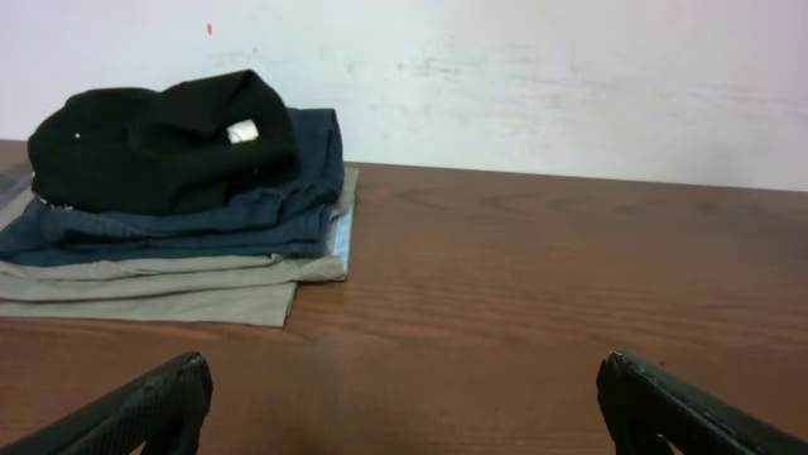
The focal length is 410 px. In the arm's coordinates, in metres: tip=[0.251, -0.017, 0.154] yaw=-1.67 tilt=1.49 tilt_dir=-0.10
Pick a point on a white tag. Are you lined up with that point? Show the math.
White tag: pixel (243, 132)
Where the gripper would land if it went straight down: below the image
Offset right in the image ~ -0.163 m
Offset up in the image ~ 0.345 m
Image right, in the arm's axes = (cos(yaw), sin(yaw)) = (cos(-1.67), sin(-1.67)) = (-0.099, -0.995)
Image up, in the arm's axes = (-sin(yaw), cos(yaw)) = (0.995, -0.099)
Move = offset right * image right + offset up * image up = -0.163 * (-0.099, -0.995) + 0.345 * (0.995, -0.099) = (0.359, 0.128) m
Goal = tip + move = (0.251, -0.017) + (0.359, 0.128) = (0.610, 0.111) m
Distance to move = sqrt(0.359**2 + 0.128**2) = 0.381 m
Lined up (within 0.02 m)? 0.381 >= 0.02, so no
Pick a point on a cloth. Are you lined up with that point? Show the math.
Cloth: pixel (133, 153)
Where the gripper would land if it went straight down: below the image
Offset right in the image ~ -0.239 m
Offset up in the image ~ 0.280 m
Image right, in the arm's axes = (cos(yaw), sin(yaw)) = (cos(-1.67), sin(-1.67)) = (-0.099, -0.995)
Image up, in the arm's axes = (-sin(yaw), cos(yaw)) = (0.995, -0.099)
Move = offset right * image right + offset up * image up = -0.239 * (-0.099, -0.995) + 0.280 * (0.995, -0.099) = (0.302, 0.210) m
Goal = tip + move = (0.251, -0.017) + (0.302, 0.210) = (0.553, 0.193) m
Distance to move = sqrt(0.302**2 + 0.210**2) = 0.368 m
Lined up (within 0.02 m)? 0.368 >= 0.02, so no
